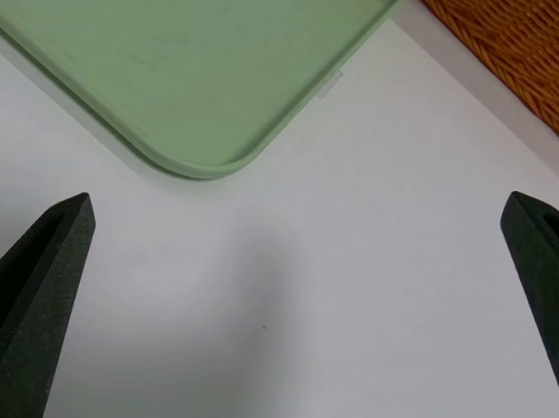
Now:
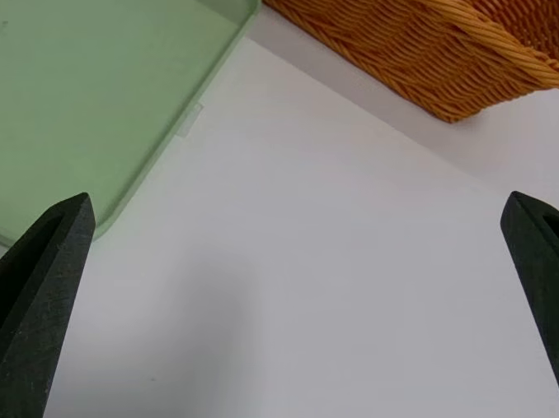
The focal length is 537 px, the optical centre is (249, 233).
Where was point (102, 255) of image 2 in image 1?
[231, 193]
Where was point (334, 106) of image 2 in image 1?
[466, 105]
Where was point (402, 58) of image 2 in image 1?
[546, 71]
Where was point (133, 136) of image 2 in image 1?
[275, 86]
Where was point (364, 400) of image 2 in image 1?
[466, 404]
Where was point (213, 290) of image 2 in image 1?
[331, 254]
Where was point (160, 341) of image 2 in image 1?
[275, 291]
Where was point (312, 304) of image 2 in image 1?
[426, 293]
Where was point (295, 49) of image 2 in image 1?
[435, 42]
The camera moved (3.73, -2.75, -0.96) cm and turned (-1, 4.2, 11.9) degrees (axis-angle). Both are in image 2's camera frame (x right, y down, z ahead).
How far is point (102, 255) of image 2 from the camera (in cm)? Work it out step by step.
Same point in image 1: (231, 193)
Lens distortion: small
With the camera's turn undone = (231, 193) rotated by (1, -4.2, -11.9) degrees = (183, 192)
Parallax in x = 183 - 102 = 81 px
Pixels from centre = 183 - 249 = -66 px
Depth = (focal length × move right - pixels from centre × move ahead) / parallax = (537 × 3.73 - (-66) × (-0.96)) / 81 = (2003.01 - 63.36) / 81 = 1939.65 / 81 = 23.9 cm
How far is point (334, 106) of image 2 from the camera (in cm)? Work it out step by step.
Same point in image 1: (466, 105)
Lens distortion: small
With the camera's turn undone = (466, 105) rotated by (1, -4.2, -11.9) degrees = (392, 61)
Parallax in x = 392 - 334 = 58 px
Pixels from centre = 392 - 249 = 143 px
Depth = (focal length × move right - pixels from centre × move ahead) / parallax = (537 × 3.73 - 143 × (-0.96)) / 58 = (2003.01 - (-137.28)) / 58 = 2140.29 / 58 = 36.9 cm
